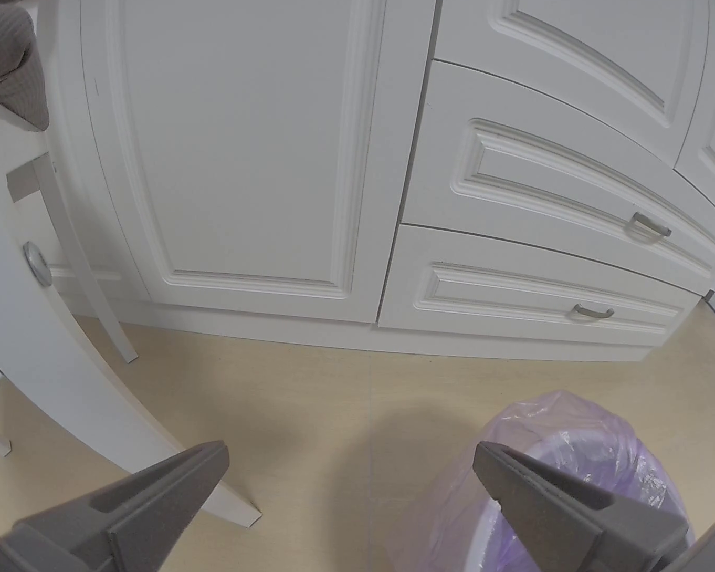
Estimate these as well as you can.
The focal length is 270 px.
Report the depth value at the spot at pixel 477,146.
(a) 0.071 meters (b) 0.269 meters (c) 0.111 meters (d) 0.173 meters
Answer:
b
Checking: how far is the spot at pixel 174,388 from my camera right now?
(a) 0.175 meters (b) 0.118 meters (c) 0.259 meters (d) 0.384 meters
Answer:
d
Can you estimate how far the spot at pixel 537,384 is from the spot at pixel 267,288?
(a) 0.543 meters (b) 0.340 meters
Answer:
a
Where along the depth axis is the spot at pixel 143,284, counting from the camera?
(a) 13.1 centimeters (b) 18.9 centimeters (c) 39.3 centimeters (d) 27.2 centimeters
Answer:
c
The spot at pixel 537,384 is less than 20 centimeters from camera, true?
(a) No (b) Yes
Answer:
a
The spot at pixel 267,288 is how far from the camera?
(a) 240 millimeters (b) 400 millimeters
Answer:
b
